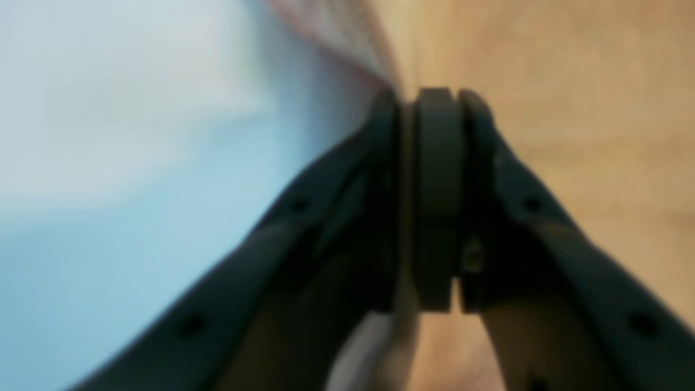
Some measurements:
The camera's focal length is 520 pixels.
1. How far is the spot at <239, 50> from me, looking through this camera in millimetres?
137 millimeters
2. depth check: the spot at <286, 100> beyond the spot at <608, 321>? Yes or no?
Yes
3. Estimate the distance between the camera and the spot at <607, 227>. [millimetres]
146 millimeters
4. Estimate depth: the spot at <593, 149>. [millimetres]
143 millimeters
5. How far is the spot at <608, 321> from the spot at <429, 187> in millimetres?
40 millimeters
